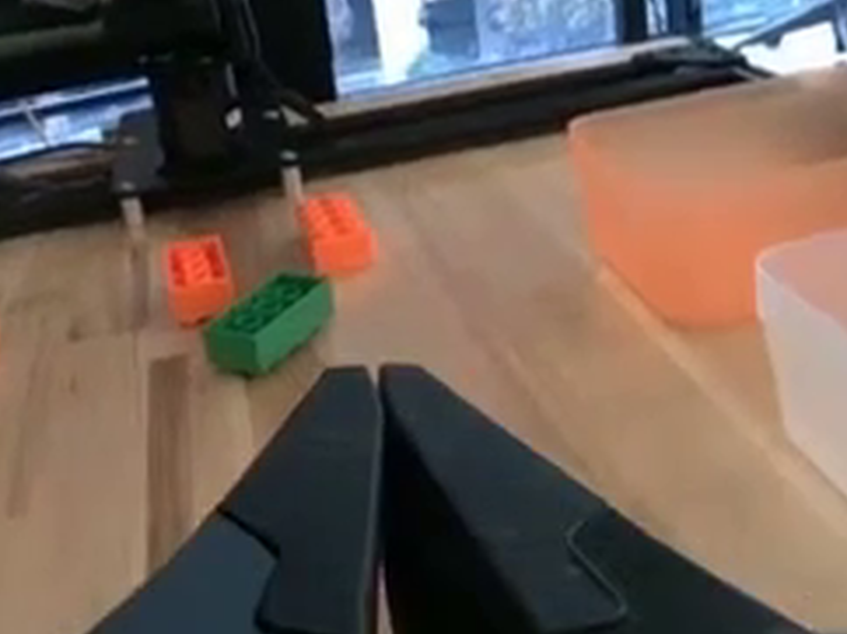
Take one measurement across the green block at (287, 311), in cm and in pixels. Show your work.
Physical size ≈ 6.6 cm
Edges: (219, 363), (328, 281)
Apparent size = √((328 - 219)² + (363 - 281)²) = 136 px
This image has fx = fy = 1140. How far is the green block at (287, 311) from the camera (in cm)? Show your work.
Depth = focal length × physical size / apparent size = 1140 × 6.6 / 136 = 55.3 cm
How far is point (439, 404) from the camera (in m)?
0.10
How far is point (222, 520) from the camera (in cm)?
7.4
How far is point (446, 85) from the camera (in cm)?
85.8
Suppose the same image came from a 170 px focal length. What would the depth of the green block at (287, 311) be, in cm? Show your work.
Depth = focal length × physical size / apparent size = 170 × 6.6 / 136 = 8.2 cm
